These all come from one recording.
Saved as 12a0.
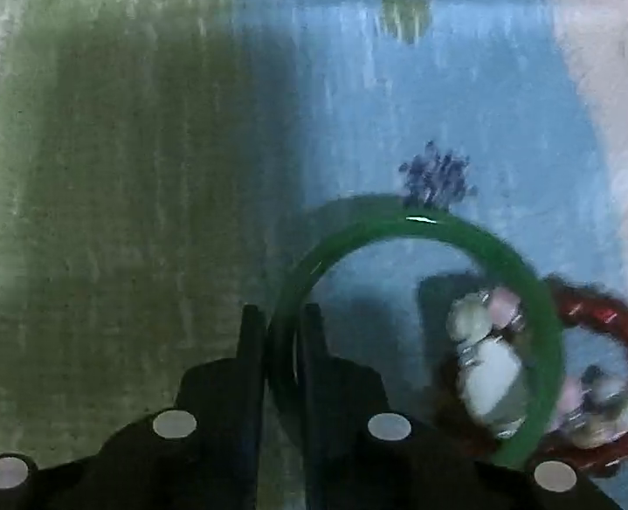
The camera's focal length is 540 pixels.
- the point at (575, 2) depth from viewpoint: 174 mm
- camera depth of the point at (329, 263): 137 mm
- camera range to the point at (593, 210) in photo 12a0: 152 mm
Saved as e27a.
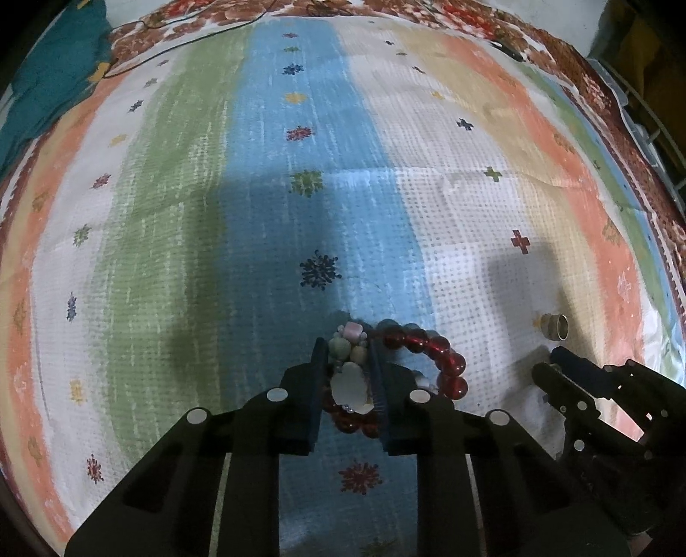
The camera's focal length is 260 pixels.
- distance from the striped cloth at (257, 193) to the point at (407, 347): 128 mm
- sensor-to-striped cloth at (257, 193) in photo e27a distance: 152 mm
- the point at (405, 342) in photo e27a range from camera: 131 mm
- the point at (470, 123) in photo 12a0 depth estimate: 157 mm
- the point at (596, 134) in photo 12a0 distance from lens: 159 mm
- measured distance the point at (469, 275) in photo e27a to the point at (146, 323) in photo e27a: 193 mm
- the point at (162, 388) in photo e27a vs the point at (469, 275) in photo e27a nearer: the point at (162, 388) in photo e27a
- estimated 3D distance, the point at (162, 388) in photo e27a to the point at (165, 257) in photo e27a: 77 mm
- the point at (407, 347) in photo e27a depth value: 131 mm
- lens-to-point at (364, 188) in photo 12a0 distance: 150 mm
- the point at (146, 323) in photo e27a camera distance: 118 mm
